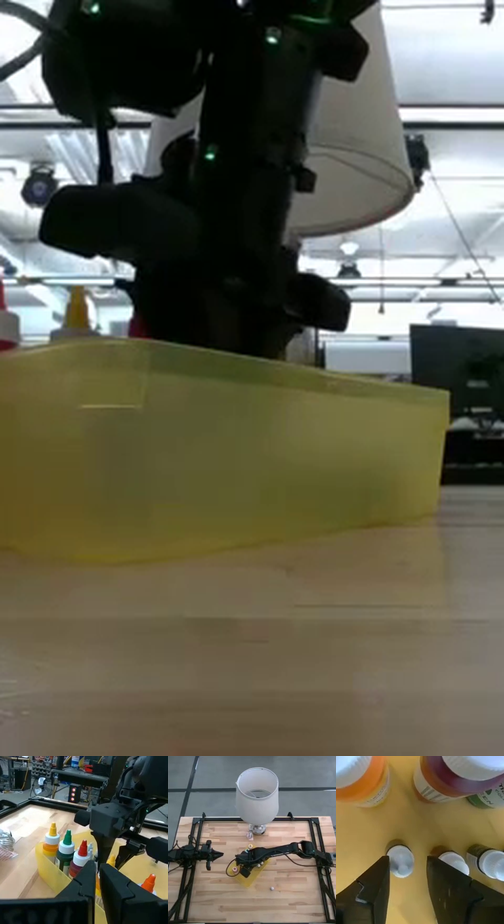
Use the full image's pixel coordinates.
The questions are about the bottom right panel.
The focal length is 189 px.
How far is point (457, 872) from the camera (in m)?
0.085
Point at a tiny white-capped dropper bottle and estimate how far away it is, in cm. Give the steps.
Location: (399, 858)
Opposite edges: (397, 845), (405, 877)
Size in pixels = sqrt((405 - 397)**2 + (877 - 845)**2) = 33 px
Actual size ~ 2.3 cm
Depth = focal length * actual size / size in pixels = 189 * 2.3 / 33 = 13.2 cm
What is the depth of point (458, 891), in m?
0.070
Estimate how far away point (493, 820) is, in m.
0.148
